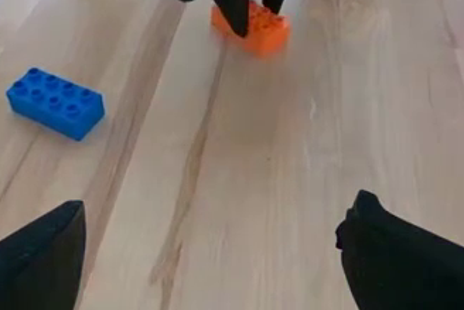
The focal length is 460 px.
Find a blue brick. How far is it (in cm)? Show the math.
Pixel: (47, 99)
Edge pixels: (15, 83), (97, 121)
Size in pixels = √((97 − 15)² + (121 − 83)²) = 90 px
Actual size ≈ 6.5 cm
Distance from the camera = focal length × actual size / size in pixels = 460 × 6.5 / 90 = 33.2 cm
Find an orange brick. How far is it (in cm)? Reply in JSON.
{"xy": [265, 40], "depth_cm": 36.4}
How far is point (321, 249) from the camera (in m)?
0.259
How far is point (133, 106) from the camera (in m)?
0.336
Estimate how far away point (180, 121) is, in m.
0.326
